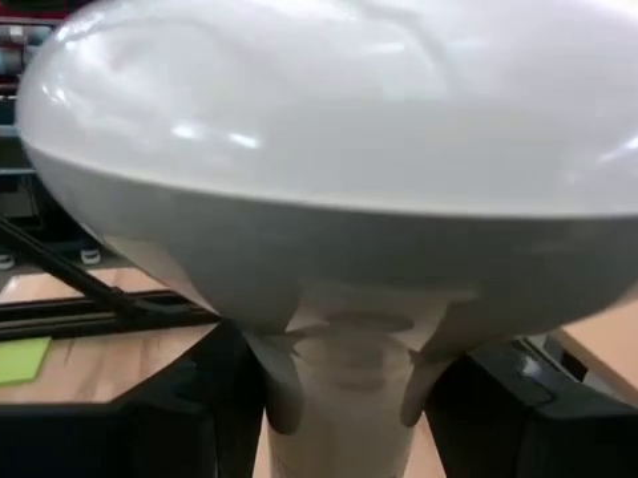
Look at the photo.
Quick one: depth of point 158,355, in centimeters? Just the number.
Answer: 53.0
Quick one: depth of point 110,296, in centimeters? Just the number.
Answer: 54.1
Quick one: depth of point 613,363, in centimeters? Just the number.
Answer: 55.3
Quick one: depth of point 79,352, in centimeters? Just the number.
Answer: 52.2
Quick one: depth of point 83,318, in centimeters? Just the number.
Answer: 55.7
